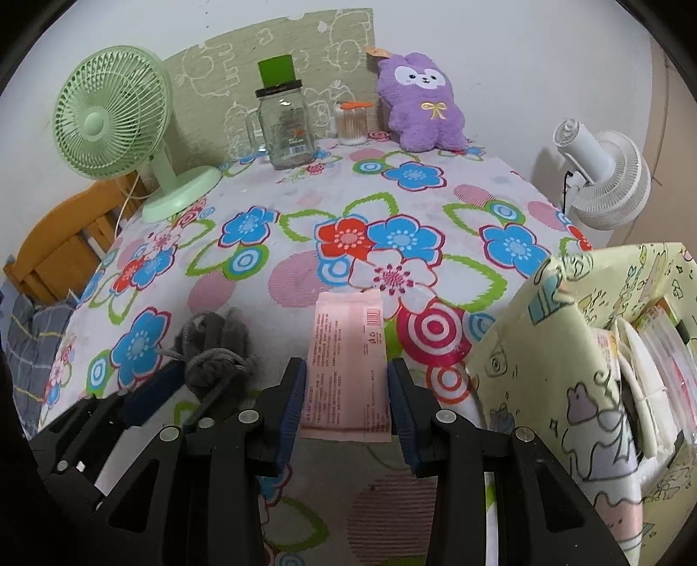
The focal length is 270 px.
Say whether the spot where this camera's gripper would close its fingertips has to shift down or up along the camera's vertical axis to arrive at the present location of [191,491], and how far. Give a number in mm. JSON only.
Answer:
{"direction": "down", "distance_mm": 22}

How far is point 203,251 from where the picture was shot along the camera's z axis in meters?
0.273

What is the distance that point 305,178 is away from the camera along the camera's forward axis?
0.350 metres

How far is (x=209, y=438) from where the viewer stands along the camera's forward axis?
69 millimetres

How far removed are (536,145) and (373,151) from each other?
19.92 inches

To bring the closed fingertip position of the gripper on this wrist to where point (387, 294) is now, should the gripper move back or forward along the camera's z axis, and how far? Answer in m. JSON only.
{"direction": "forward", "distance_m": 0.071}

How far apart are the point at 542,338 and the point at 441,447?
0.048m

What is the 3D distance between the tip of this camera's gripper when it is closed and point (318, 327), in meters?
0.029

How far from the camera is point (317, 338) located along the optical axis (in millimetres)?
137

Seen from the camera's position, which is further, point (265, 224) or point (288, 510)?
point (265, 224)

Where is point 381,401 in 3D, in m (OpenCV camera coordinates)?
(0.015, 0.045, 0.110)

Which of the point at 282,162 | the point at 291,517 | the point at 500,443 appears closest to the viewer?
the point at 500,443

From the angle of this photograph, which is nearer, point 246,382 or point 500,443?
point 500,443

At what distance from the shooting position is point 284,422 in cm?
7.8

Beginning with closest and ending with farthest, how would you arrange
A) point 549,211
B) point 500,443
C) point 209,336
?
point 500,443 → point 209,336 → point 549,211

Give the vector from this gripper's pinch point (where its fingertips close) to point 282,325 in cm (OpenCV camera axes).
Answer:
(-4.8, -1.7, 6.5)

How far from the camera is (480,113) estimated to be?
1.462ft

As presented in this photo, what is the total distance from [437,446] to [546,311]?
0.179 feet

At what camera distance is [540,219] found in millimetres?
243

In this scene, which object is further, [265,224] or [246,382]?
[265,224]

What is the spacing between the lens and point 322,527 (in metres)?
0.105

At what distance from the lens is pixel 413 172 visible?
1.077 ft

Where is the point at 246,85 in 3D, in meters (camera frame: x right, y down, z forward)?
(-0.190, -0.407, 0.366)

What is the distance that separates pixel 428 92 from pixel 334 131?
0.703ft

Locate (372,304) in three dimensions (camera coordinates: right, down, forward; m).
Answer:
(0.015, 0.003, 0.152)

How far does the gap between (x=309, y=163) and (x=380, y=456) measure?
407 millimetres

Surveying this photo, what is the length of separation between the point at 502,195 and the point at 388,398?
300 millimetres
